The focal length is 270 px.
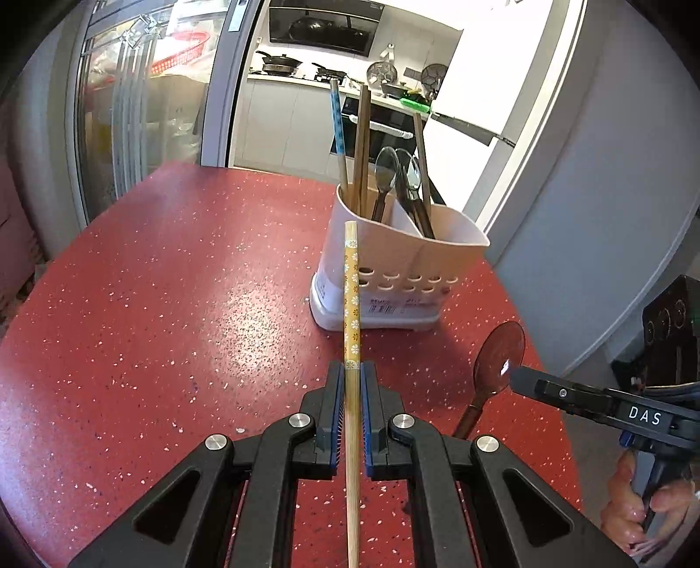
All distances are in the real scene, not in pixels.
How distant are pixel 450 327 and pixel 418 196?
0.17m

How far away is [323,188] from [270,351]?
42.4cm

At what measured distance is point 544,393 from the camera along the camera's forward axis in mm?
129

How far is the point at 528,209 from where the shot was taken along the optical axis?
491 mm

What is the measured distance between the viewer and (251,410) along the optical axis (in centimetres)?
19.9

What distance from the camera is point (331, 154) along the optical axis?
1804mm

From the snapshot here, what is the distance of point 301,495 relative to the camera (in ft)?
0.53

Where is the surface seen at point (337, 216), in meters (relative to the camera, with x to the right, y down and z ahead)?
(-0.013, -0.068, 0.213)

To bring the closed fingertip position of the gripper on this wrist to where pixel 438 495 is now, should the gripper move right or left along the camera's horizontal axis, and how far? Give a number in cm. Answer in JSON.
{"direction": "right", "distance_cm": 1.9}

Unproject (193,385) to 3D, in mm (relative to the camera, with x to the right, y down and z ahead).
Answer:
(-138, 74, 195)

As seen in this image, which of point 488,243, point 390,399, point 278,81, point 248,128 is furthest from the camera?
point 248,128

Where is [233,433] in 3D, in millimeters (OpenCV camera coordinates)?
(-95, 106, 180)

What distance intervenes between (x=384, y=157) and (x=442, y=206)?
0.09m

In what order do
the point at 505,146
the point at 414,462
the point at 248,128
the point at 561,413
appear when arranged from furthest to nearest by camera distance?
the point at 248,128
the point at 505,146
the point at 561,413
the point at 414,462

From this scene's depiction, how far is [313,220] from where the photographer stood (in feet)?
1.44

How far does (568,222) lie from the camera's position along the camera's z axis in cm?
48.8

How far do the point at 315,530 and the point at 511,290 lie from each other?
0.72 meters

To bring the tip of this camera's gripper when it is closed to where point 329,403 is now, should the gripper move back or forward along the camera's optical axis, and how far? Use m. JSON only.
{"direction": "back", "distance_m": 0.041}

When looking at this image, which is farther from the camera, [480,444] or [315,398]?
[315,398]

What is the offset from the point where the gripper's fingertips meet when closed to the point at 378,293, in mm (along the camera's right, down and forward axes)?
(24, -40, 126)

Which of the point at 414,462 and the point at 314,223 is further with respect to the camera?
the point at 314,223

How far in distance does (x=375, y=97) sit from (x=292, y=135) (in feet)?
2.19

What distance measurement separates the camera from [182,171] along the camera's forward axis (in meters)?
0.47

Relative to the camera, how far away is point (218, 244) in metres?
0.33

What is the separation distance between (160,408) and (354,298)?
18.8 centimetres

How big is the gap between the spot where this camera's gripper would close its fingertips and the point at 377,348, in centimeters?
15.8

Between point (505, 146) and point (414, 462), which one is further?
point (505, 146)
